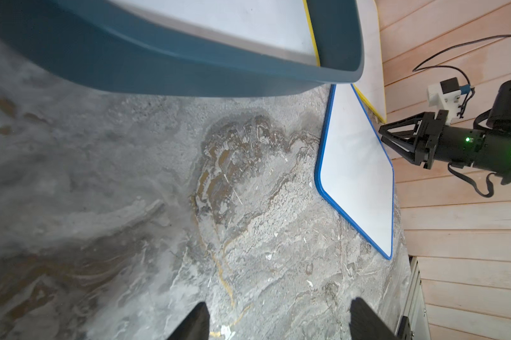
Query: What distance along the pointing axis separates the jaws from the blue-rimmed whiteboard near (x=354, y=169)?
Result: 24.8 centimetres
Query: So if I just push forward from here, do I pass within 3.6 centimetres of the blue strip near (x=324, y=195)? Return a boolean.
Result: false
Query: Is the blue-rimmed whiteboard near (x=354, y=169) leftwards compared to the claw? Return a boolean.
Result: false
